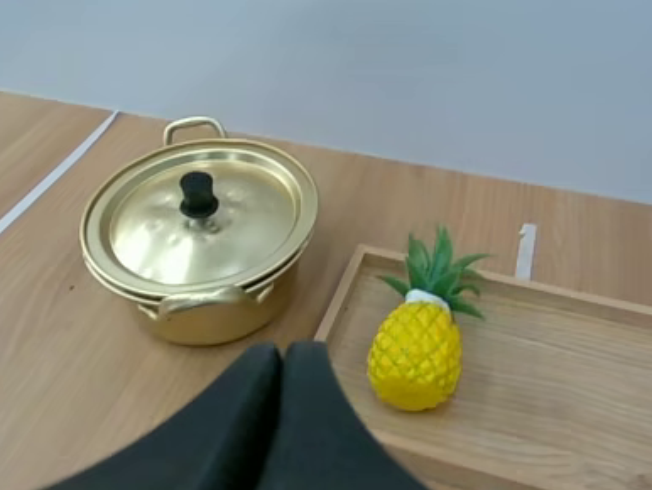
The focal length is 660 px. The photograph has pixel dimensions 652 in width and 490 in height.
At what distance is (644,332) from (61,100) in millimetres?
637

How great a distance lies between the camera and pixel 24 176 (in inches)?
25.36

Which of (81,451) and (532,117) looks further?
(532,117)

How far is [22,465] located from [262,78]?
38.2 cm

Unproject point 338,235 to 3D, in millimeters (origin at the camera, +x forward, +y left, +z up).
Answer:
(566, -12, 9)

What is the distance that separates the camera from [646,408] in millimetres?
423

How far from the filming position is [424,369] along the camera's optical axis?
0.390 m

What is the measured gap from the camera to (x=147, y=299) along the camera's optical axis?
428mm

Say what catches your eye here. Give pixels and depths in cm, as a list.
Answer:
- black knob [198, 193]: 45.8 cm
- yellow toy pineapple [416, 347]: 39.6 cm
- golden pot [198, 240]: 45.8 cm
- wooden tray [610, 413]: 42.1 cm

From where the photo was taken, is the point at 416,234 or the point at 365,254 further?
the point at 416,234

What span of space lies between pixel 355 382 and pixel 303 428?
0.368m

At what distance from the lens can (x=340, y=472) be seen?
7.3 centimetres

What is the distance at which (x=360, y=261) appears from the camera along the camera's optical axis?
1.676 feet

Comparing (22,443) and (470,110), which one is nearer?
(22,443)

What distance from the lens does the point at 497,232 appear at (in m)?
0.561

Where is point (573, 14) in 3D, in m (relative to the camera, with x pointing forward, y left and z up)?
(0.485, -0.192, 0.179)

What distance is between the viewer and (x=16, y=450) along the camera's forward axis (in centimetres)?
43.4

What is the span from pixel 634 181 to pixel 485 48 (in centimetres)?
18.4
